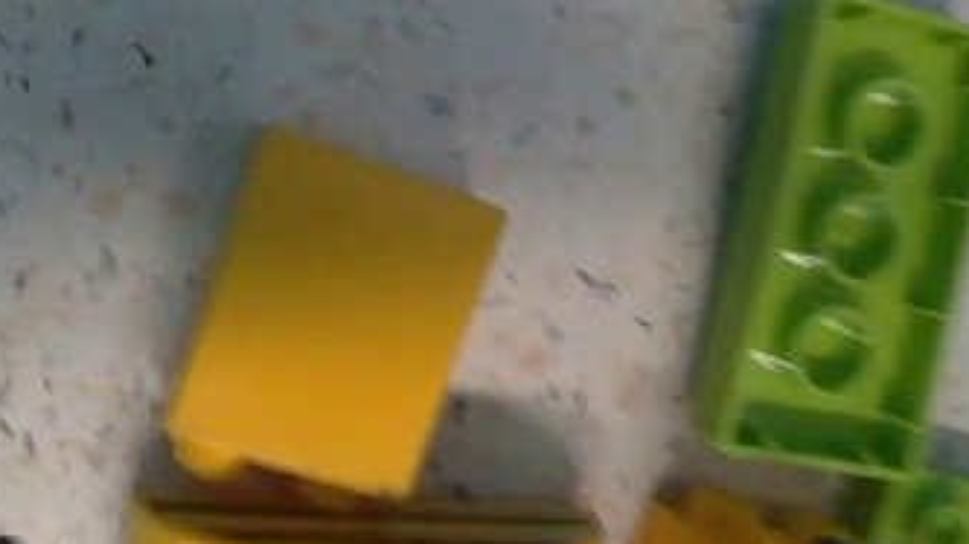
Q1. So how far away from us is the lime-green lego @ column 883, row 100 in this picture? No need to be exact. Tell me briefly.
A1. Looks like 16 centimetres.

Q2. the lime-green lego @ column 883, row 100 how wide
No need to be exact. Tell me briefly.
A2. Close to 3 centimetres.

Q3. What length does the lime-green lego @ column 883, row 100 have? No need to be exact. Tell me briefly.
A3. Maybe 6 centimetres.

